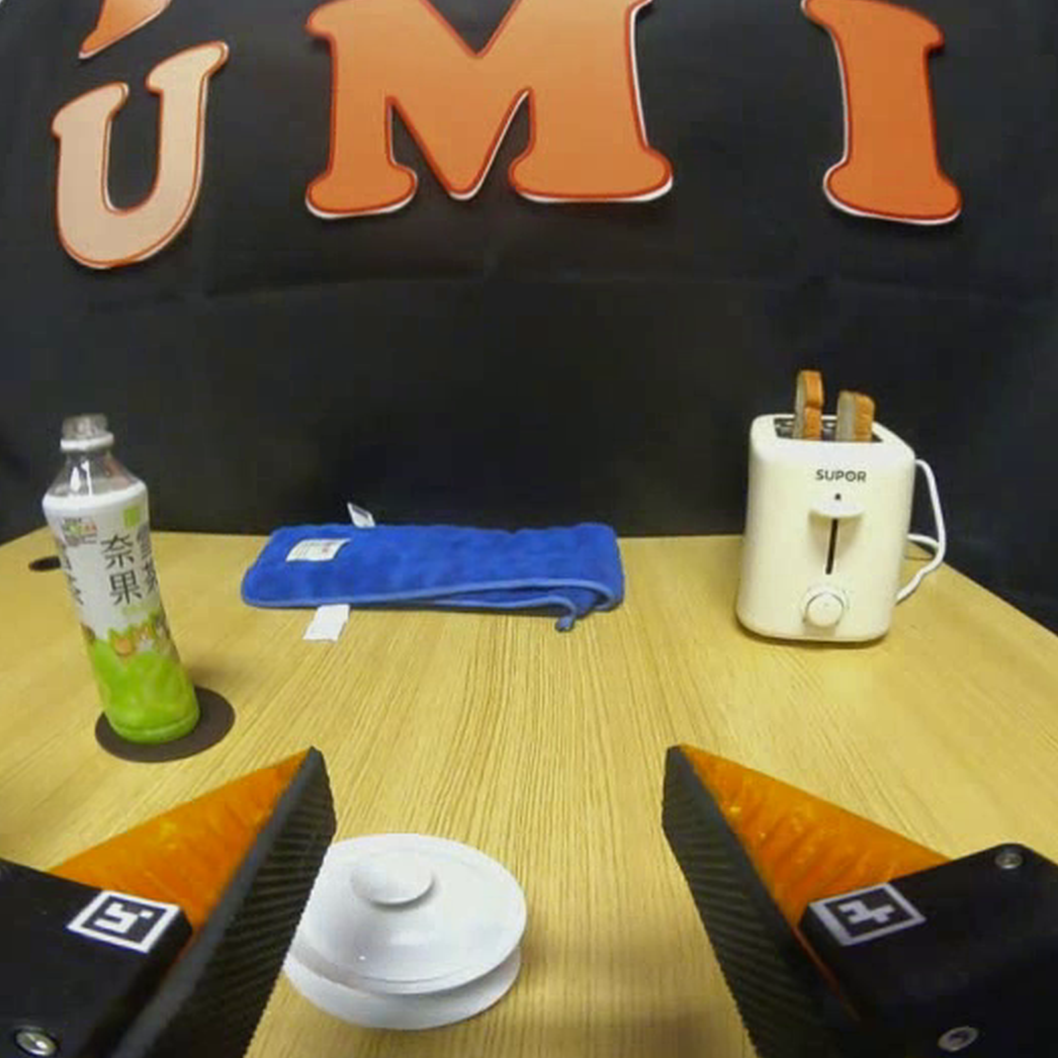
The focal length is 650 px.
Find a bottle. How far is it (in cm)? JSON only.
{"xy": [102, 498], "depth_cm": 29.4}
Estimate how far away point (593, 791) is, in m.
0.298
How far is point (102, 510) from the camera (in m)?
0.292
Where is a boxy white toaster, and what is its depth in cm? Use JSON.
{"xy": [830, 488], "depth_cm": 40.9}
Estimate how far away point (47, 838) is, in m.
0.224
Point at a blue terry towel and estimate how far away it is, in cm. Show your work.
Position in the image: (326, 565)
Edge pixels: (245, 577), (622, 577)
Size in the image = 622 − 245 = 377 px
True size ≈ 35.9 cm
Distance from the camera = focal length × true size / size in the image = 650 × 35.9 / 377 = 61.9 cm
